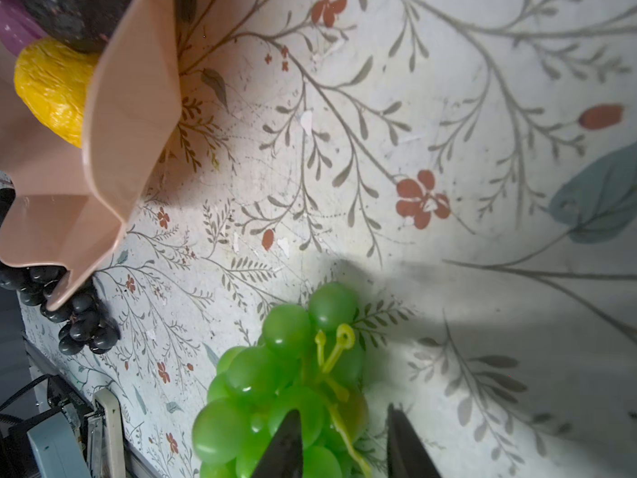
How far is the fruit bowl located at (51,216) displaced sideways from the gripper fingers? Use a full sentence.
In the left-right direction, the fruit bowl is displaced from the claw by 18.7 cm to the left.
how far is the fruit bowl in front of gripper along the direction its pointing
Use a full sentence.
The gripper's remaining advance to be level with the fruit bowl is 12.6 cm.
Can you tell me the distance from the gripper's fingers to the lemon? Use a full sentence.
The Euclidean distance from the gripper fingertips to the lemon is 19.5 cm.
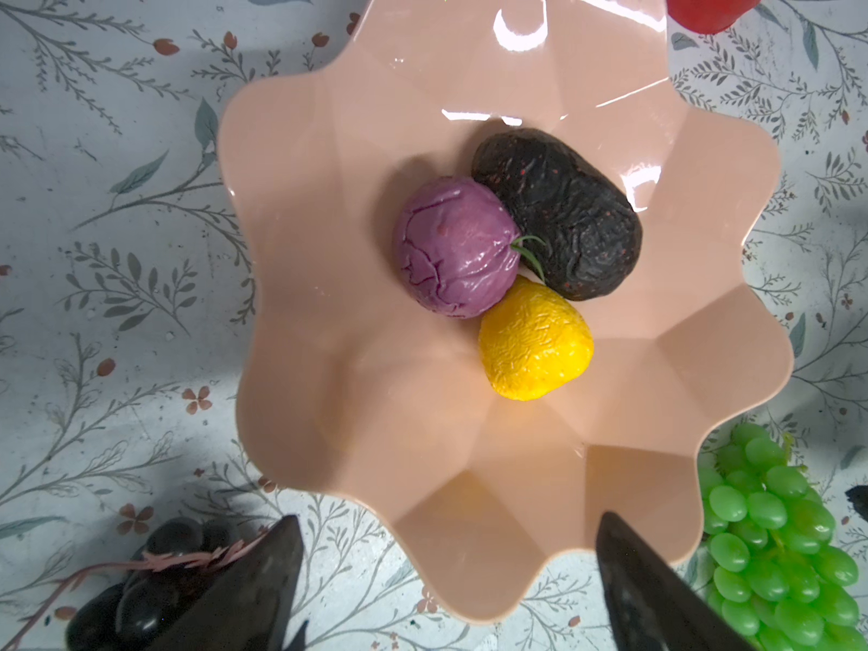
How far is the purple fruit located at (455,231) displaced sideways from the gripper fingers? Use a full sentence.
In the left-right direction, the purple fruit located at (455,231) is displaced from the claw by 0.5 cm to the right.
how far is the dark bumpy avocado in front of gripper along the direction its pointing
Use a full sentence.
The gripper's remaining advance to be level with the dark bumpy avocado is 10.0 cm.
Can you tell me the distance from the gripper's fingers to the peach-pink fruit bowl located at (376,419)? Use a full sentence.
The Euclidean distance from the gripper fingertips to the peach-pink fruit bowl is 7.3 cm.
